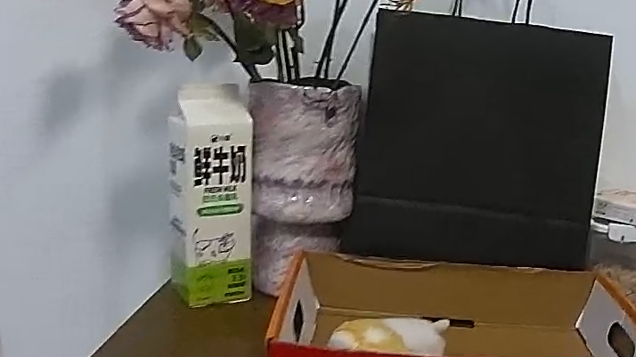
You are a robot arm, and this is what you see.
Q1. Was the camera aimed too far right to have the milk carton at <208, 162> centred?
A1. yes

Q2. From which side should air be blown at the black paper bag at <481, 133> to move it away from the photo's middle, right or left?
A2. left

